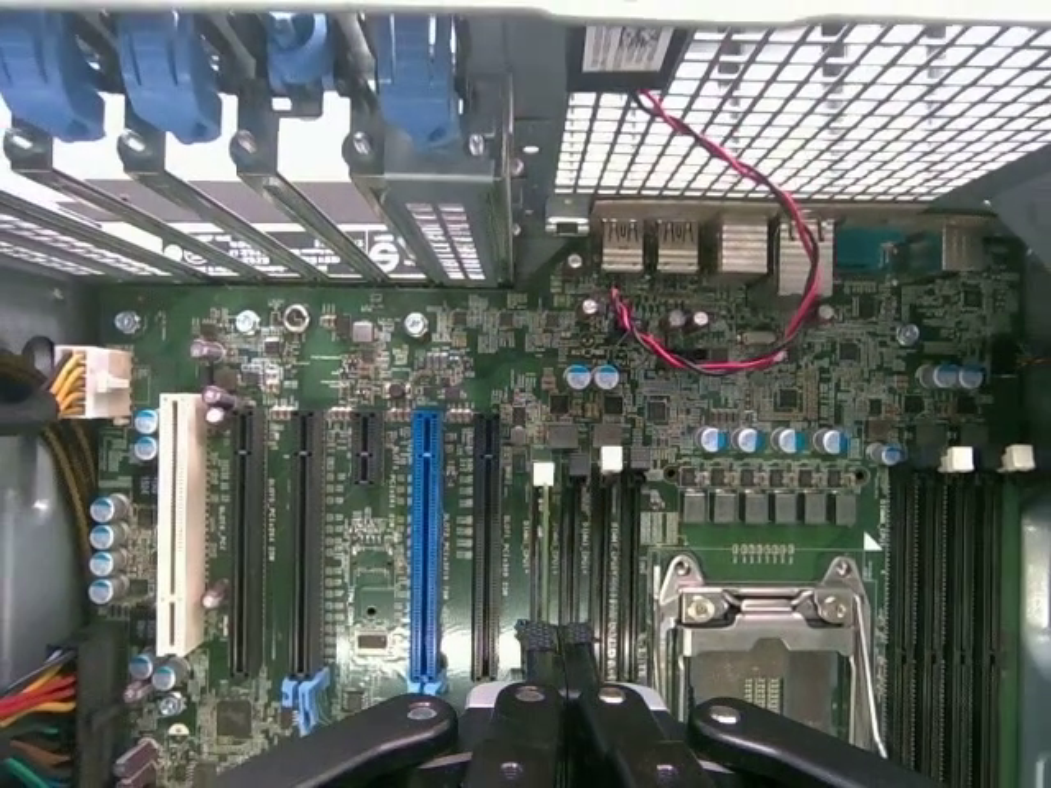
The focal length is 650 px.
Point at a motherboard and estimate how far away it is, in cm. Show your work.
Location: (439, 468)
Edge pixels: (112, 529), (1000, 487)
Apparent span = sqrt((1000 - 112)^2 + (529 - 487)^2) = 889 px
Actual span: about 30.3 cm
Distance = focal length * actual span / apparent span = 650 * 30.3 / 889 = 22.2 cm
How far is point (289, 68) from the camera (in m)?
0.103
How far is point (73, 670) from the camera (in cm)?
20.0
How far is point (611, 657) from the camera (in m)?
0.221
